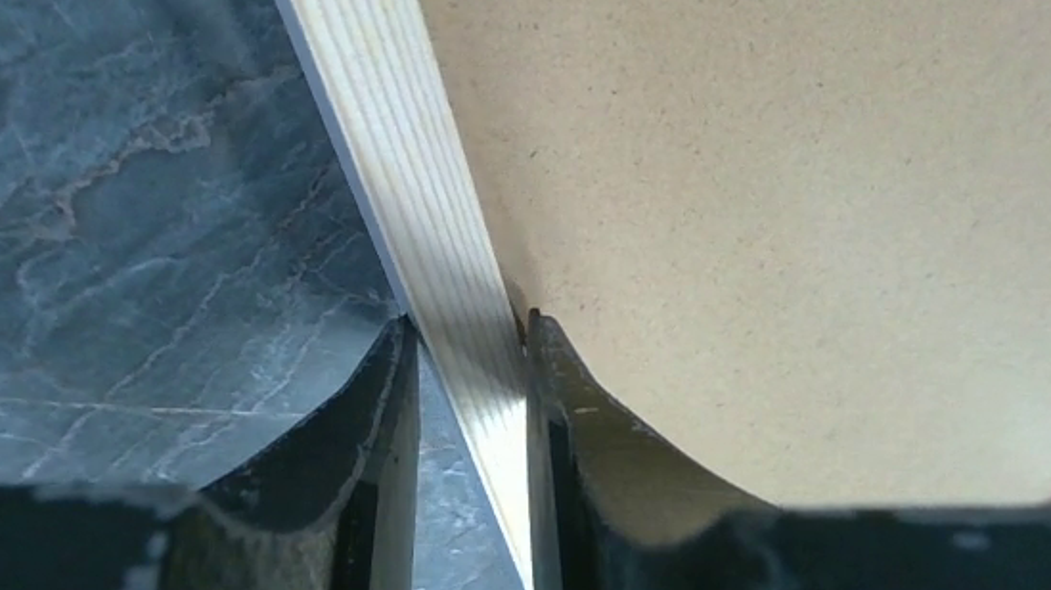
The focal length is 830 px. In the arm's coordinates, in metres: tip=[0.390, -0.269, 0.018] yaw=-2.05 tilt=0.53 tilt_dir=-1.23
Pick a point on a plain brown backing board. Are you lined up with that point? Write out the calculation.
Plain brown backing board: pixel (862, 69)
Going straight down, the gripper lands at: (460, 311)
Gap right in the picture ≈ 0.082 m
Gap up in the picture ≈ 0.037 m
Picture right, in the arm's axes = (cos(yaw), sin(yaw)) = (cos(-2.05), sin(-2.05)) = (-0.461, -0.887)
Picture up, in the arm's axes = (-sin(yaw), cos(yaw)) = (0.887, -0.461)
Move = gap right × picture right + gap up × picture up = 0.082 × (-0.461, -0.887) + 0.037 × (0.887, -0.461) = (-0.005, -0.090) m
Goal = tip + move = (0.390, -0.269) + (-0.005, -0.090) = (0.385, -0.359) m
Distance to move = √((-0.005)² + (-0.090)²) = 0.090 m
Lined up (within 0.02 m)? 0.090 ≥ 0.02, so no
